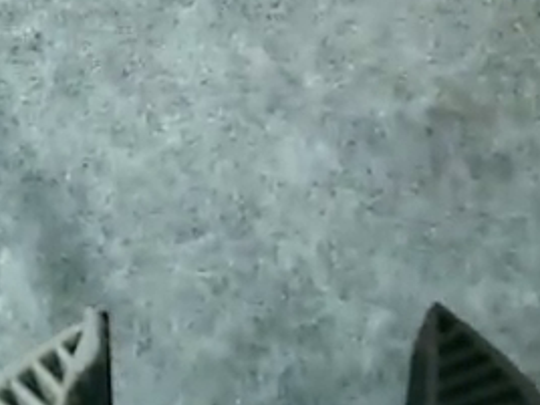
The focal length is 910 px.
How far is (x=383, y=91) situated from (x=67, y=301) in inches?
3.03

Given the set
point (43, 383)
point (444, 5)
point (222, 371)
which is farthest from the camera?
point (444, 5)

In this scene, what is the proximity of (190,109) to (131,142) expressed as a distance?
14 millimetres

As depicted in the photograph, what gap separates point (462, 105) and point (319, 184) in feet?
0.109

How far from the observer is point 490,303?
17.2 centimetres

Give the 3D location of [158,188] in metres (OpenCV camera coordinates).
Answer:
(-0.023, -0.003, 0.185)

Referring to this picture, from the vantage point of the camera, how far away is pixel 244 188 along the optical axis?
18.3cm

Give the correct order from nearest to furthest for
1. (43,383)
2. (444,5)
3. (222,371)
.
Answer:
(43,383) < (222,371) < (444,5)

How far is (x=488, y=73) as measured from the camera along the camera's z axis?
0.188 m

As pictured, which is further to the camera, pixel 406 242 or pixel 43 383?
pixel 406 242

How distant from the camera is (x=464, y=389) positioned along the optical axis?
0.116 m

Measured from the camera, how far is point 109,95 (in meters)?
0.193

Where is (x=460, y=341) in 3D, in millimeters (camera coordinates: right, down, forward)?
(26, 19, 126)

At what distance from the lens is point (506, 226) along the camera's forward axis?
176 mm

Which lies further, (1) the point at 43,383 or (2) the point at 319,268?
(2) the point at 319,268

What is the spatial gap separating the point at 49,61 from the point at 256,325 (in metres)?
0.075

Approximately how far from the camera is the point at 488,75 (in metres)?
0.188

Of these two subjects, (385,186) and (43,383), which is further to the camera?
(385,186)

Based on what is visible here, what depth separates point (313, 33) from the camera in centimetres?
19.5

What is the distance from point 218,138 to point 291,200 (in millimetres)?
21

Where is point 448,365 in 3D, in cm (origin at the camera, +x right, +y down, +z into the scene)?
(2.3, 2.1, 12.1)

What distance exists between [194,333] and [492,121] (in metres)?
0.072

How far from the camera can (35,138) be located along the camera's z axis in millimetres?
191
